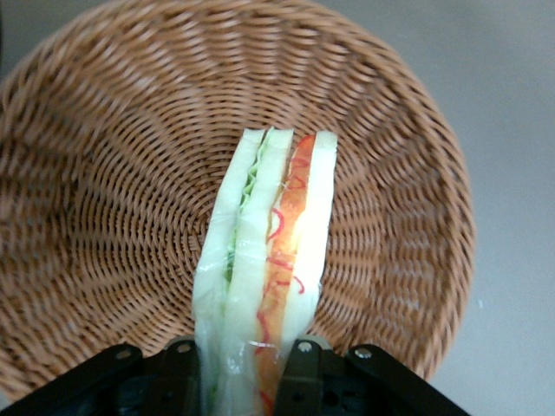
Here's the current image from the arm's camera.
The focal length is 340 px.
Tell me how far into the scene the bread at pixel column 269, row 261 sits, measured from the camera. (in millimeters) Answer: About 132 mm
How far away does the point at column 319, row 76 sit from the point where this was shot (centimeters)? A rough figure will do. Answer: About 21 cm
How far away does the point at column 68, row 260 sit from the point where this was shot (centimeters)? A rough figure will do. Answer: About 22 cm
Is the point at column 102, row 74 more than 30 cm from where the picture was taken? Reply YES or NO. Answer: NO
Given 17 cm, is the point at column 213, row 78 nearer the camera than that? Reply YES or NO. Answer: NO
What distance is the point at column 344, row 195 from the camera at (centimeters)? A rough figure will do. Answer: About 23 cm
